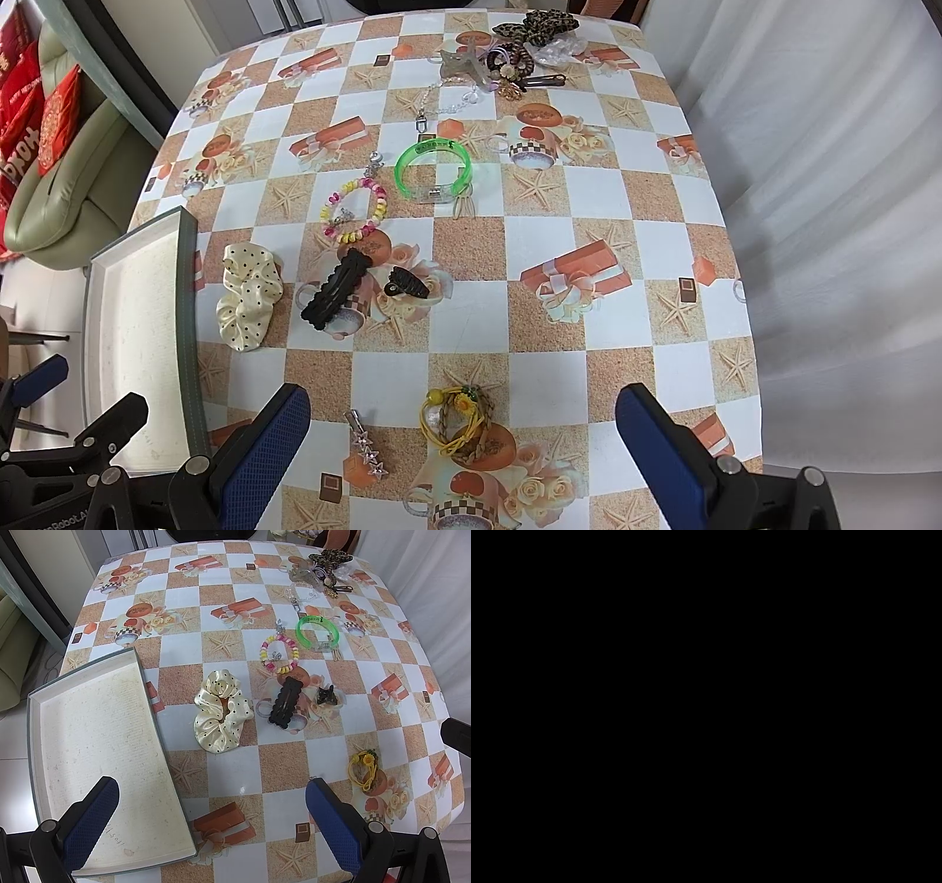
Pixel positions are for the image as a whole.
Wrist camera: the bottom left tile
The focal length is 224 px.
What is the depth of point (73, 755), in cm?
27.7
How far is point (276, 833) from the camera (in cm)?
24.1
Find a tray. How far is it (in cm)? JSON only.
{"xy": [34, 742], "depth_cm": 26.9}
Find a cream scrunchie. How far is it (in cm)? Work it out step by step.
Position in the image: (221, 713)
Edges: (202, 748), (238, 679)
Apparent size = √((238 - 202)² + (748 - 679)²) = 78 px
Actual size ≈ 9.6 cm
Depth = focal length · actual size / apparent size = 224 · 9.6 / 78 = 27.6 cm
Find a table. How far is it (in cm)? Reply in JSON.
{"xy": [284, 876], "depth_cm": 21.5}
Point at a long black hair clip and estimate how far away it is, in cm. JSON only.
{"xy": [285, 703], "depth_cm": 29.4}
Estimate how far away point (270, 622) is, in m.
0.352
